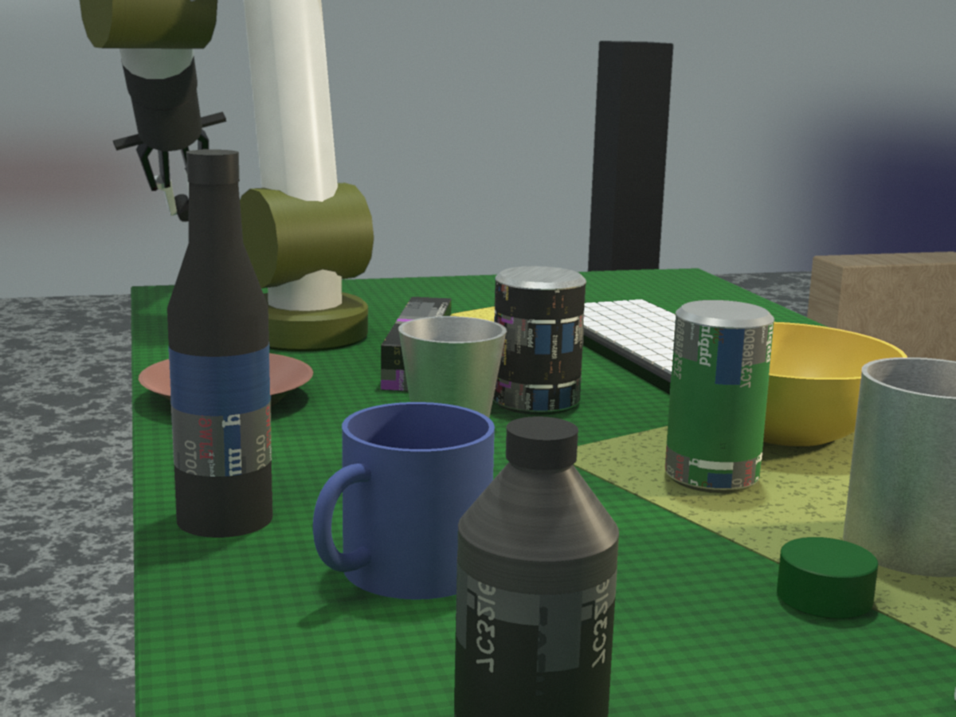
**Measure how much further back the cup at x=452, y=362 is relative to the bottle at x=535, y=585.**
~421mm.

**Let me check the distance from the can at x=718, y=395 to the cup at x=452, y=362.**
~205mm.

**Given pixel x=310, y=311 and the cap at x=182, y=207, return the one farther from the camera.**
The cap at x=182, y=207.

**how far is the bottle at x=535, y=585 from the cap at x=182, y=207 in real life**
~1035mm.

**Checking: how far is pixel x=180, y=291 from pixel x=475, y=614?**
~310mm.

